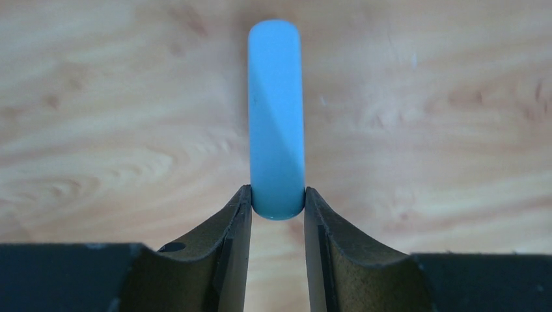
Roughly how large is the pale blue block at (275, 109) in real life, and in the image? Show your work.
Physical span ≈ 10.0 cm
Endpoints: (272, 20), (279, 219)
Span in pixels = √((279 − 272)² + (219 − 20)²) = 199 px
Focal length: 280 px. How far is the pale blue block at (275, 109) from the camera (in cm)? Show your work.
Depth = focal length × physical span / span in pixels = 280 × 10.0 / 199 = 14.1 cm
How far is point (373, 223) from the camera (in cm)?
24.5
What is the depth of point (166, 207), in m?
0.23
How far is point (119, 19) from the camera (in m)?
0.17
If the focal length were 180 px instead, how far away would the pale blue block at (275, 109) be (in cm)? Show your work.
Depth = focal length × physical span / span in pixels = 180 × 10.0 / 199 = 9.0 cm
